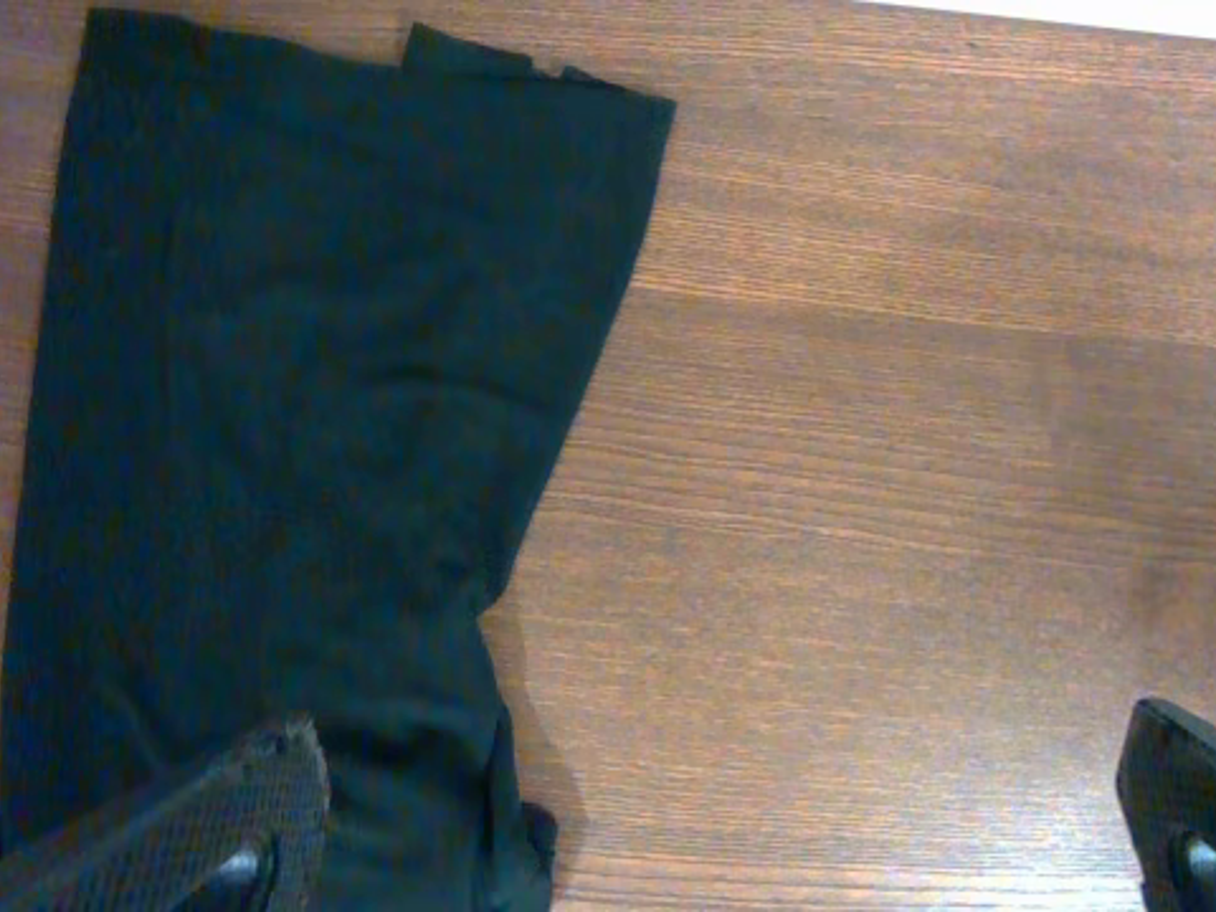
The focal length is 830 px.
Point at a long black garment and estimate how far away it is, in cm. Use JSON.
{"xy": [348, 229], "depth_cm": 36.4}
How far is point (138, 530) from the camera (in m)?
0.350
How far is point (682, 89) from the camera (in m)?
0.380
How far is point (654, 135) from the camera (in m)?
0.374
